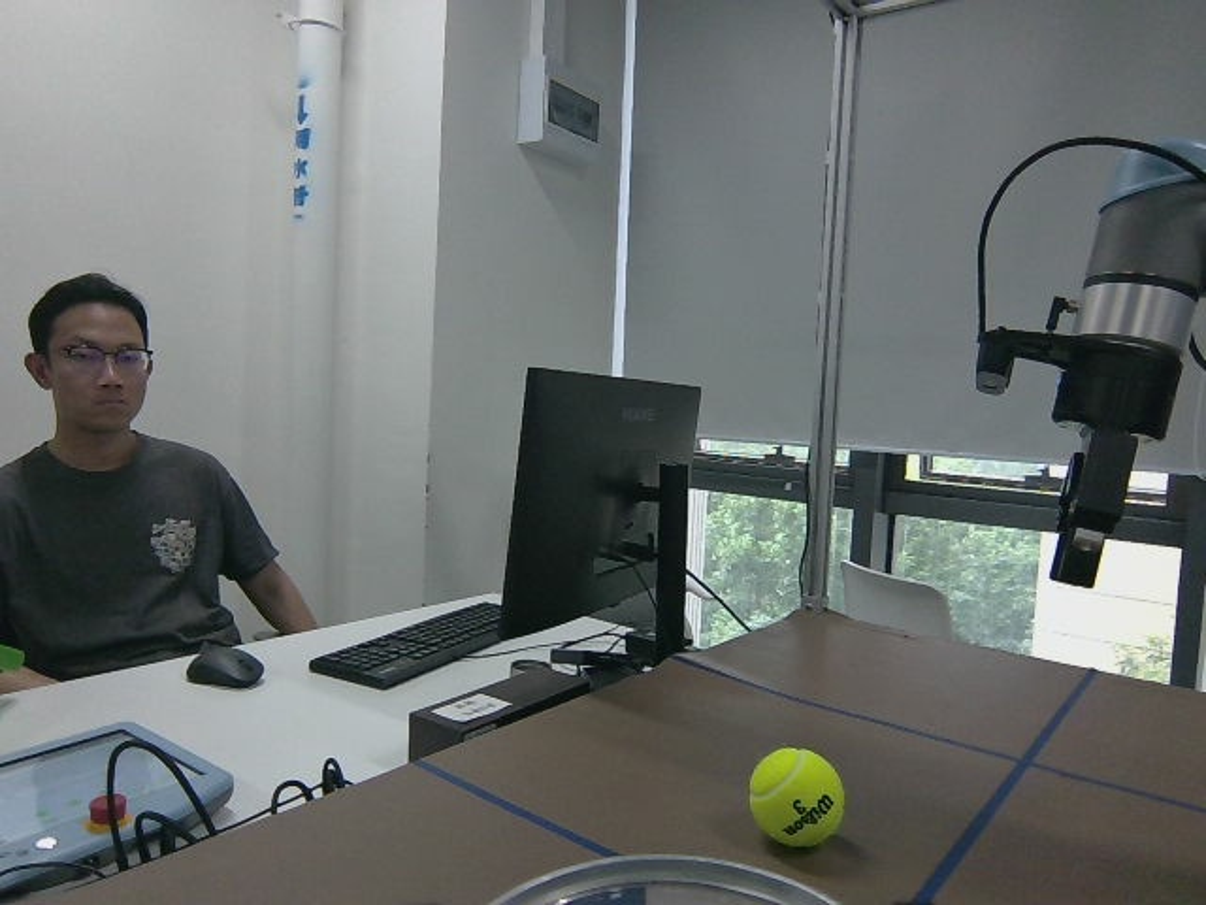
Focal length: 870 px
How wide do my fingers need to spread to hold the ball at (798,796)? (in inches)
2.6 inches
